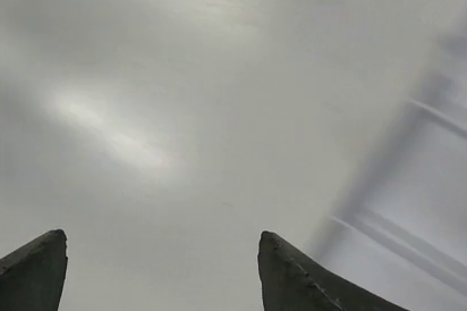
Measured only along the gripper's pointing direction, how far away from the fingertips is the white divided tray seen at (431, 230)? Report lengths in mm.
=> Around 77mm forward.
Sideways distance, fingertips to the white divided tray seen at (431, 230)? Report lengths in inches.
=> 6.5in to the right, roughly.
